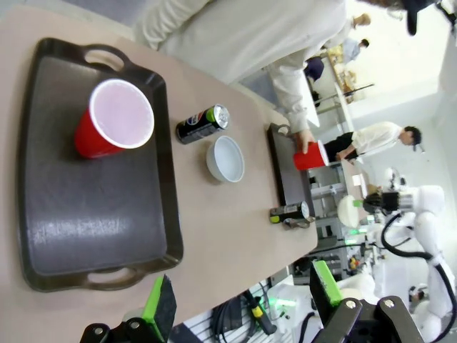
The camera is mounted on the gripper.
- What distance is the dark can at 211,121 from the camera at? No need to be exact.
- 19 inches
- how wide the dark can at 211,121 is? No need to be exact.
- 2 inches
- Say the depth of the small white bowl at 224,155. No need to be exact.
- 25 inches
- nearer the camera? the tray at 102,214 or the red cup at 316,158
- The tray
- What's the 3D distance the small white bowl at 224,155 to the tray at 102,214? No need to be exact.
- 14 inches
